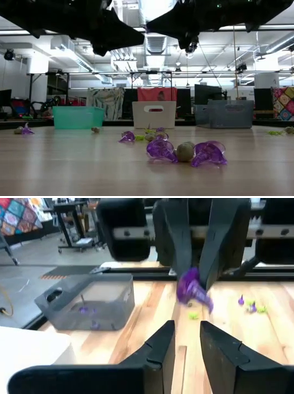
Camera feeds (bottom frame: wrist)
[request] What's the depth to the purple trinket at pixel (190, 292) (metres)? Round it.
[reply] Maybe 0.09 m.
